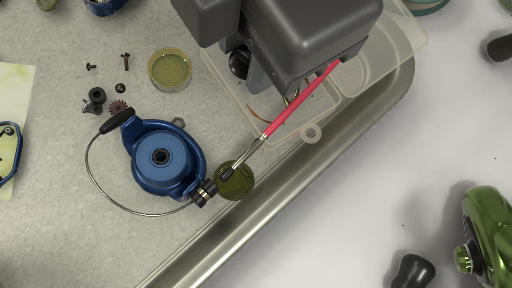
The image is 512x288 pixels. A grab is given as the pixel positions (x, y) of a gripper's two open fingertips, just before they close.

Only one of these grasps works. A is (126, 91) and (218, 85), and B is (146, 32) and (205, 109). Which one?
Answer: B

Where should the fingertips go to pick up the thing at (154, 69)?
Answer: [[168, 104], [169, 41]]

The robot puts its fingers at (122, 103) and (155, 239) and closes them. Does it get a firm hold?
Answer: Yes

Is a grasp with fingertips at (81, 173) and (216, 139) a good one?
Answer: Yes

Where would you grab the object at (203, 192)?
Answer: [[147, 234], [172, 116]]

